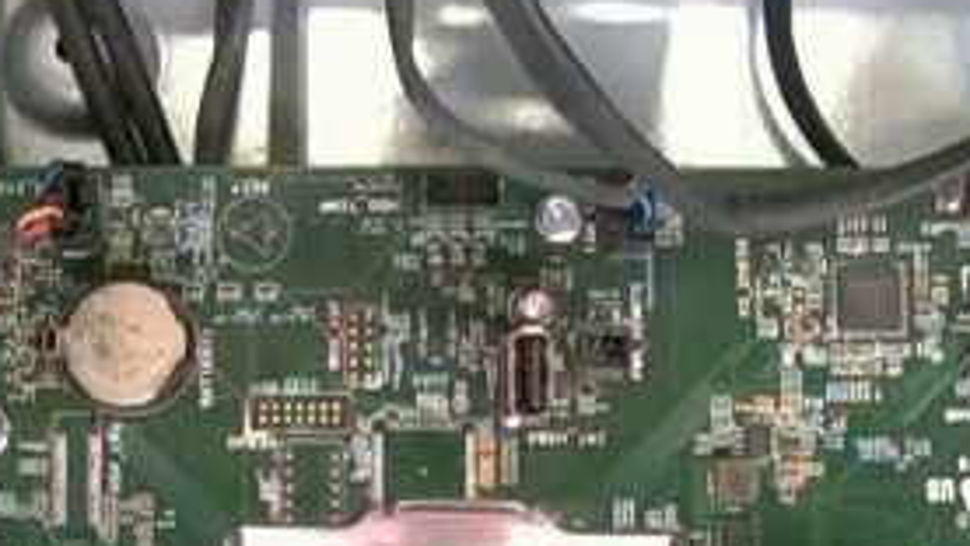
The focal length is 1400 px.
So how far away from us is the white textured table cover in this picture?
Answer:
white textured table cover not visible
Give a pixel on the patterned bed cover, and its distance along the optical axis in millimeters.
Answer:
not in this picture
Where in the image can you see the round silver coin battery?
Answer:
(124,348)
